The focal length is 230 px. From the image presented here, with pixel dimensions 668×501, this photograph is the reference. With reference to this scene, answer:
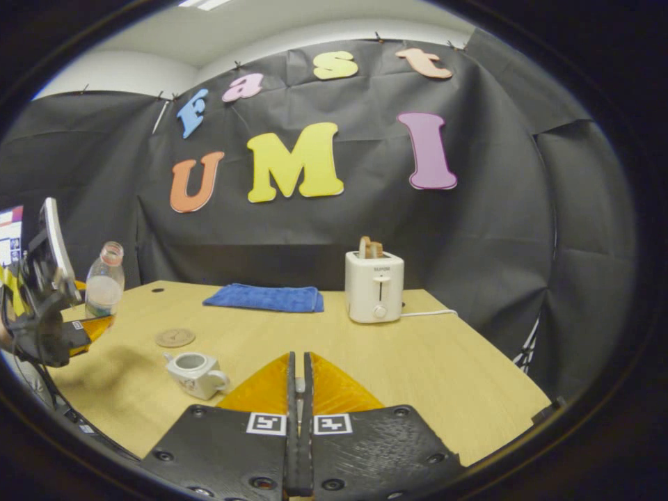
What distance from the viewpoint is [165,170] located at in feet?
2.72

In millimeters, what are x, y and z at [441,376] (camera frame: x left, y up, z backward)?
(-173, -212, -258)

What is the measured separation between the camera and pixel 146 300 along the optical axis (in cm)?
54.2

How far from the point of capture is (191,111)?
0.81 metres

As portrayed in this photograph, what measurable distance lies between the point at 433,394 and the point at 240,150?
1.02 m

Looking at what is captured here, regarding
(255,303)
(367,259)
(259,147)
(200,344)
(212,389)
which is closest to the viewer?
(212,389)

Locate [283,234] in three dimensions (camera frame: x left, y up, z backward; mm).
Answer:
(172, 62, -744)

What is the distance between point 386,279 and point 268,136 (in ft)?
2.37

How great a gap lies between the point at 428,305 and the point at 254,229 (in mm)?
648

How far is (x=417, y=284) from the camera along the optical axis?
712 millimetres

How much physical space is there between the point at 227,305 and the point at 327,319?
30.4 cm

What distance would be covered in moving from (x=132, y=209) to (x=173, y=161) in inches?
14.56

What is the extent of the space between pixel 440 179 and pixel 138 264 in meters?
1.40

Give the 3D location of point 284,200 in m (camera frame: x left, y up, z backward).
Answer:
(0.168, 0.201, -0.741)

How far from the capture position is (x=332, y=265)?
72.8 cm

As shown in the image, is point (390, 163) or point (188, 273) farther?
point (188, 273)

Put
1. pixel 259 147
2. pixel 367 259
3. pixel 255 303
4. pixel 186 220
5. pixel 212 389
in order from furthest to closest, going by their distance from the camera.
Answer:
pixel 186 220 > pixel 259 147 > pixel 255 303 > pixel 367 259 > pixel 212 389

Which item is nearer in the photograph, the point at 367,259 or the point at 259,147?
the point at 367,259

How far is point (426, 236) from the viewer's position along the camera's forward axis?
650 mm

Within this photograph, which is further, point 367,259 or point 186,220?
point 186,220

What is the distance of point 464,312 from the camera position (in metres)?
0.63

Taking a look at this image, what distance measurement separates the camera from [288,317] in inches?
20.90

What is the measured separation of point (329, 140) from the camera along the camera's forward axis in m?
0.67
